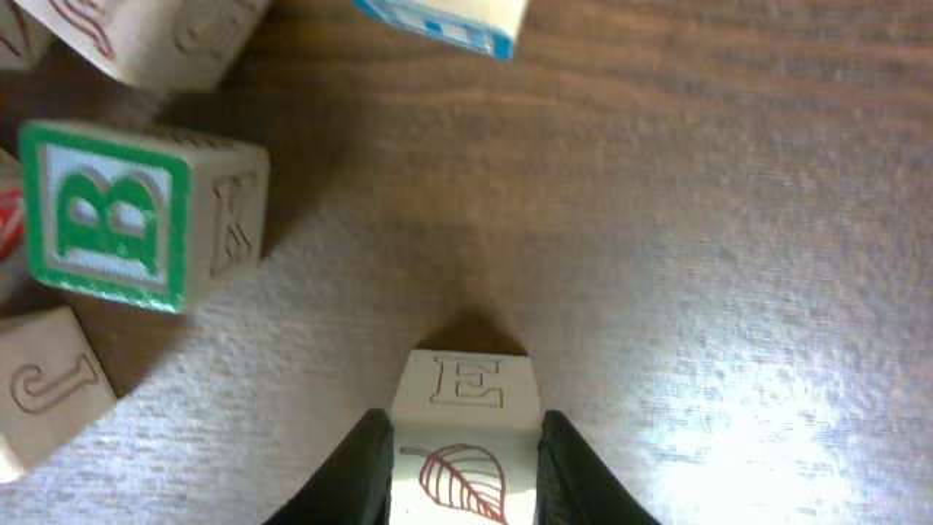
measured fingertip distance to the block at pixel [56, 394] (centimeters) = 10.0
